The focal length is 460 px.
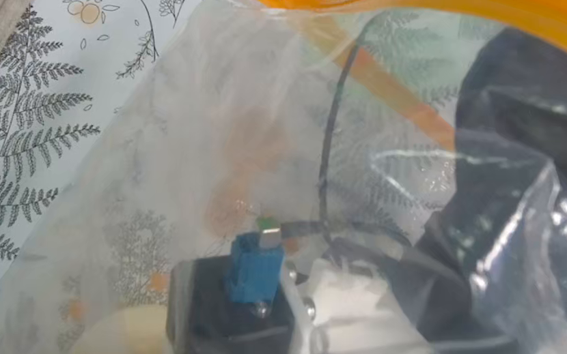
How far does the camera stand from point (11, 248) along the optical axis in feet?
0.893

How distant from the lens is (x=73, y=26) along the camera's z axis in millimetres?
288

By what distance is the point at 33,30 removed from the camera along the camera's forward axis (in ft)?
0.943

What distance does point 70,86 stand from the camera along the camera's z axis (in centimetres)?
28.4

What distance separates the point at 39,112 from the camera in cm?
28.1

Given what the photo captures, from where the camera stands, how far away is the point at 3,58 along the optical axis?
0.933 ft

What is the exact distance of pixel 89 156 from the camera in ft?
0.914

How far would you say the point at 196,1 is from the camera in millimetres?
293

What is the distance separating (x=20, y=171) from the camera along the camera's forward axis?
277 mm
